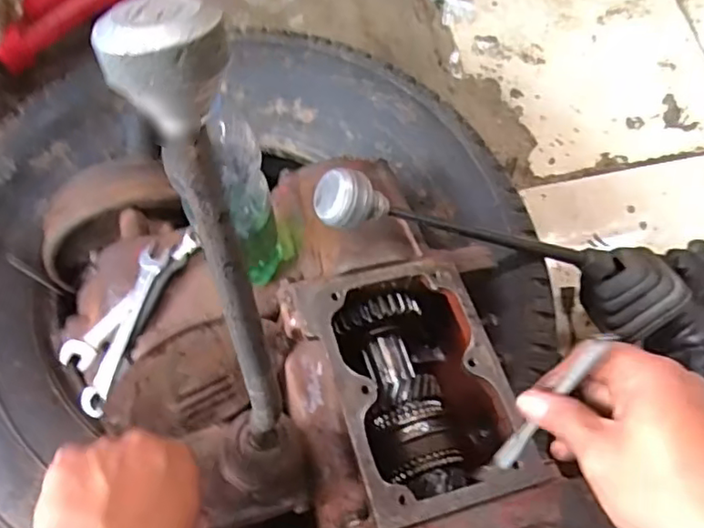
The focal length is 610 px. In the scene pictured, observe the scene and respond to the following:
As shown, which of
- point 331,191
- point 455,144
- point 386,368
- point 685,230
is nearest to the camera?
point 331,191

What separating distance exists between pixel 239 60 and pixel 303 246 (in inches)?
11.97

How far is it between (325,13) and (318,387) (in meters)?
0.653

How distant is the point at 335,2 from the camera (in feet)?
3.097

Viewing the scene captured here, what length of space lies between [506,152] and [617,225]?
19.0cm

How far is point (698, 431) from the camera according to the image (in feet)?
0.933

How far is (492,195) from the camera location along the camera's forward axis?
0.663m

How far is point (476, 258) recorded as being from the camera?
22.55 inches

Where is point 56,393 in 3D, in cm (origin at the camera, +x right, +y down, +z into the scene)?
(-30.9, 13.6, 63.2)

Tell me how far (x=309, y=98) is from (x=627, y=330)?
1.499 feet

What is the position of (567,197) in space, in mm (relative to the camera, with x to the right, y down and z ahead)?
(316, -98, 892)

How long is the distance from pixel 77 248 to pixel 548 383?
50.1 cm

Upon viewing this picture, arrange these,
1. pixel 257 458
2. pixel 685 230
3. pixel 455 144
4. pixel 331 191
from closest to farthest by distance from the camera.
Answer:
1. pixel 257 458
2. pixel 331 191
3. pixel 455 144
4. pixel 685 230

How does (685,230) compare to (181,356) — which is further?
(685,230)

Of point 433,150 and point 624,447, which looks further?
point 433,150

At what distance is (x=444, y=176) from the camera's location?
0.681 m

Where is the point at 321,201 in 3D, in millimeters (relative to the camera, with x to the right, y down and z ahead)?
(-24, -51, 490)

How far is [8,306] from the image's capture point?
2.164 feet

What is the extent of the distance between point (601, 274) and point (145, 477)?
539 mm

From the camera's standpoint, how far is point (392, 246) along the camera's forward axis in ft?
1.838

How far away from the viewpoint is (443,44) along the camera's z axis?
3.130ft

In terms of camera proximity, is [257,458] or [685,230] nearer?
[257,458]

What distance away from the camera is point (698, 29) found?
968 mm
